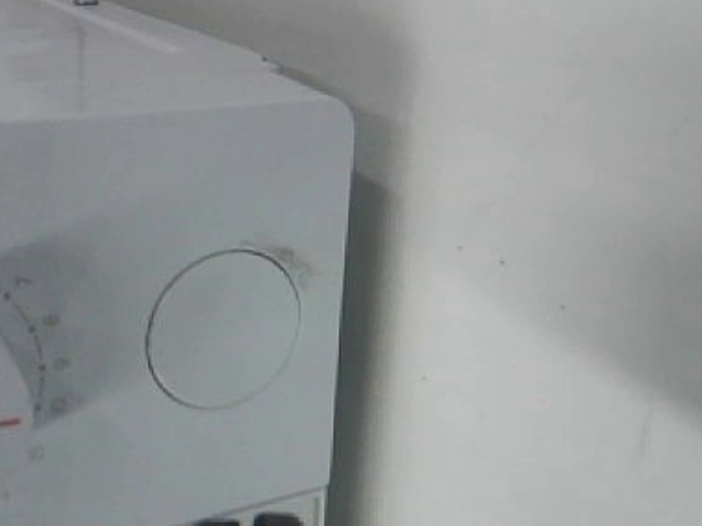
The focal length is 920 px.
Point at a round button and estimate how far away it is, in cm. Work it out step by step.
Location: (221, 334)
Edge pixels: (157, 382), (288, 278)
Apparent size = √((288 - 157)² + (382 - 278)²) = 167 px
Physical size ≈ 3.4 cm
Distance = focal length × physical size / apparent size = 920 × 3.4 / 167 = 18.7 cm
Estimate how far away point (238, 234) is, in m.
0.183
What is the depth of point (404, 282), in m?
0.206
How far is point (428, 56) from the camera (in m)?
0.191
